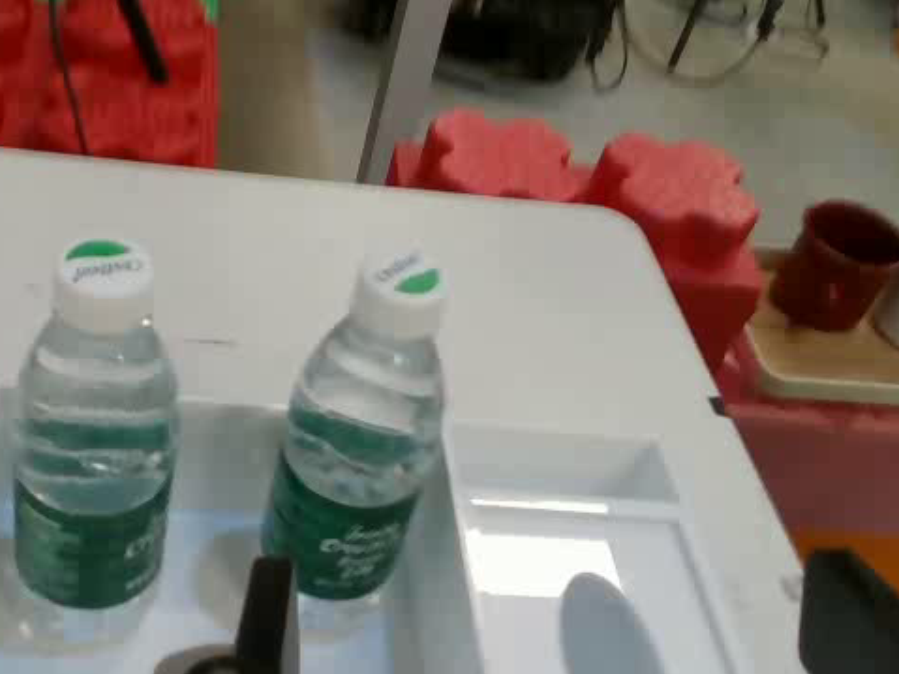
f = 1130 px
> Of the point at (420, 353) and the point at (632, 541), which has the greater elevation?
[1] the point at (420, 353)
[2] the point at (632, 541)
[1]
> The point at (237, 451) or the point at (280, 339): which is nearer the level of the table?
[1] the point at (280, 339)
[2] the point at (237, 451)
[1]
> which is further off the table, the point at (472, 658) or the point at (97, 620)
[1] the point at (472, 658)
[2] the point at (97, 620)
[1]
